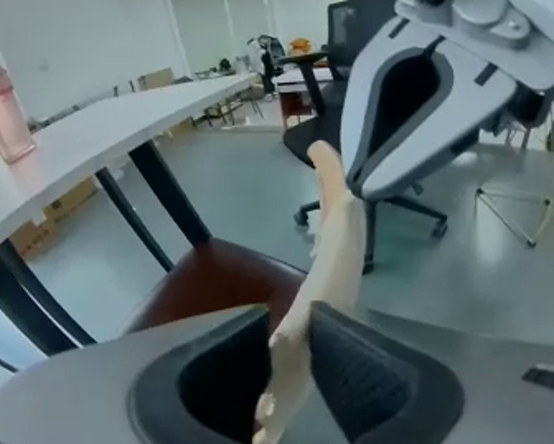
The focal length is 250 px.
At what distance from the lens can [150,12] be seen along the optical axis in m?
2.364

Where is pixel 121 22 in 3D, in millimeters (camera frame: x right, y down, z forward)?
(-1888, -2286, 2085)

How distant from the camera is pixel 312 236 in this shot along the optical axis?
1.142 m

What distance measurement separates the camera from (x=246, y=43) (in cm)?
439.2

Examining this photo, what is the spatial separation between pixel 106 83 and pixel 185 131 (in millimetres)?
1108

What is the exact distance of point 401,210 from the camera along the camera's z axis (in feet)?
3.686

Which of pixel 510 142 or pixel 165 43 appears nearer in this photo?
pixel 510 142

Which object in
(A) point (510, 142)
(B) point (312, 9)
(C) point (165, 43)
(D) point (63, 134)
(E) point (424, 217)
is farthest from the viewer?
(B) point (312, 9)

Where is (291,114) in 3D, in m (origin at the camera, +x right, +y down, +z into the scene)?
(0.117, -0.921, 1.993)

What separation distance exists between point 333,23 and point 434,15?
64.90 inches

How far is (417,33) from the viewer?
0.365 ft

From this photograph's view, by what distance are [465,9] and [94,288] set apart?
1.527 m

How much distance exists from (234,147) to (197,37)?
2717mm

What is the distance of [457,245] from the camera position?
913mm

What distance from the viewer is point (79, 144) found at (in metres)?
0.268

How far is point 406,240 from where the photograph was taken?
99.5 centimetres

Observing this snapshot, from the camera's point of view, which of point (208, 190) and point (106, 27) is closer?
point (208, 190)
